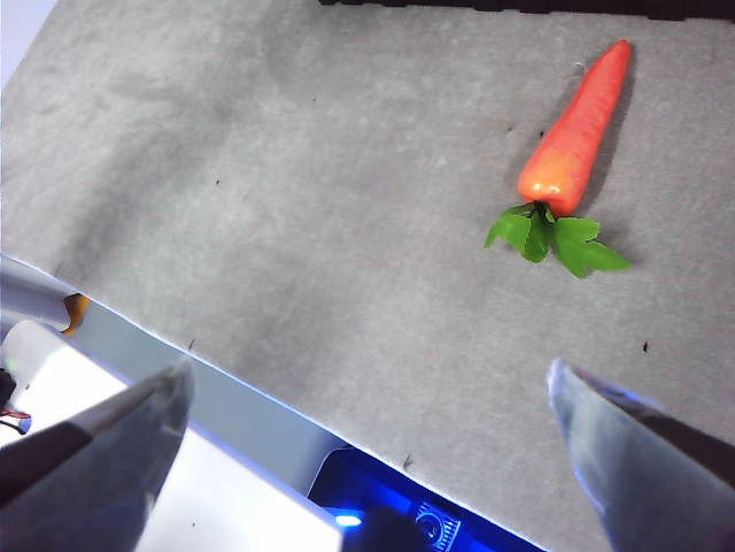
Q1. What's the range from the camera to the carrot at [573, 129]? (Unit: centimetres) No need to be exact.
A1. 33 cm

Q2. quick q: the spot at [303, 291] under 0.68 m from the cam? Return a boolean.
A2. true

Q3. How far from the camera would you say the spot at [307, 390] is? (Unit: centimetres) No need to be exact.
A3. 39 cm

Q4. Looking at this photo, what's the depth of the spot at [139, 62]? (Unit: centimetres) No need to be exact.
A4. 62 cm

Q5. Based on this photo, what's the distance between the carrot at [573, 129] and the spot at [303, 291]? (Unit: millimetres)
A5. 231 mm

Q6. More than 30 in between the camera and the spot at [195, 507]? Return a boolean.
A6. false

